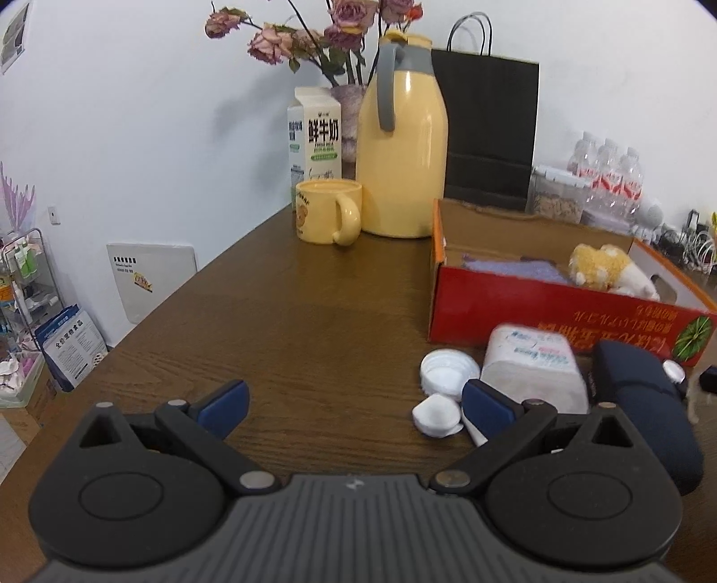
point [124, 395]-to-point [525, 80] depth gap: 23.6 centimetres
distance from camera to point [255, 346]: 26.6 centimetres
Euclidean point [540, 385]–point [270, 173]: 74.5 centimetres
